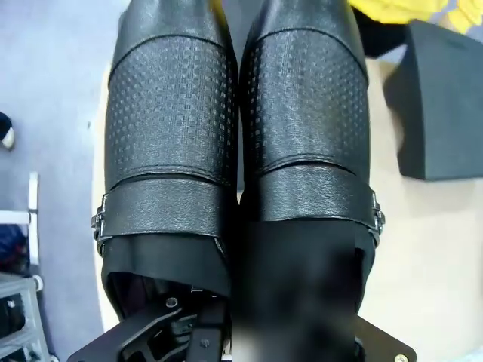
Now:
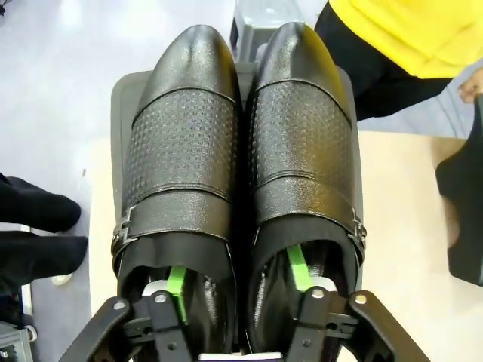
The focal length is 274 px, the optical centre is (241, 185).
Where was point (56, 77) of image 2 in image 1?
[60, 42]
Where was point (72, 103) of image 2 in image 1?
[76, 64]
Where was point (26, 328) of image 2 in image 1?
[33, 278]
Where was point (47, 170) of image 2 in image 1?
[53, 125]
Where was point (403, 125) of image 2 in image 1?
hidden
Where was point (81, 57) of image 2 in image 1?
[84, 22]
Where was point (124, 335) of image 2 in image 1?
on the gripper
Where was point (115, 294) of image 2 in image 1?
hidden
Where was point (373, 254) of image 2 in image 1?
hidden
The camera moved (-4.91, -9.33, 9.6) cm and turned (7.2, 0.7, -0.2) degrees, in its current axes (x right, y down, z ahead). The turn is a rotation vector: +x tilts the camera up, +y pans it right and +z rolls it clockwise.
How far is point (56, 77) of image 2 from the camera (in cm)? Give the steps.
Match in image 1: (60, 42)
Lens distortion: too large to triangulate
Depth by eye ≈ 125.6 cm
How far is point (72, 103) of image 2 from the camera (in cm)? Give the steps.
Match in image 1: (76, 64)
Lens distortion: too large to triangulate
Depth by eye ≈ 121.4 cm
